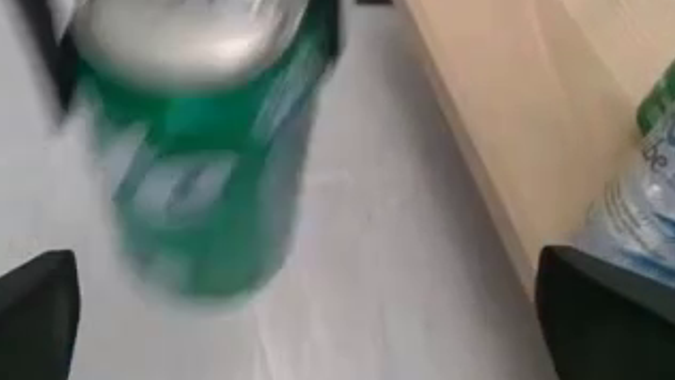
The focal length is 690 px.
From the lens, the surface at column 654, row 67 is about 418 mm away.
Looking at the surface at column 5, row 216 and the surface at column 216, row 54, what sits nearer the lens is the surface at column 216, row 54.
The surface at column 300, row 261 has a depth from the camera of 330 mm.
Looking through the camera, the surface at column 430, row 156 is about 397 mm away.
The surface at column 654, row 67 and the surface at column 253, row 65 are 335 mm apart.
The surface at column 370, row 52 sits 447 mm from the camera.
